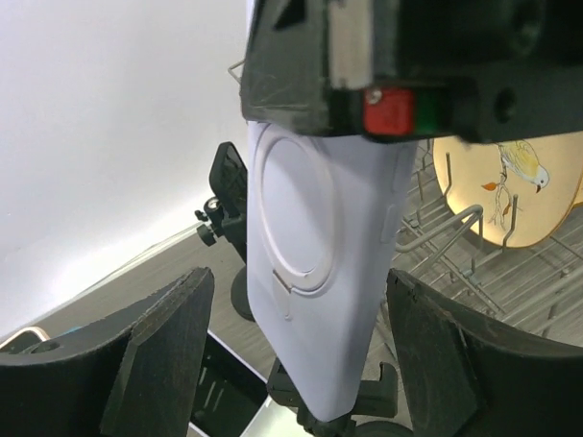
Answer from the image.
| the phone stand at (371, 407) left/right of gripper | right |
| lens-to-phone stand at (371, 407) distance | 8.2in |
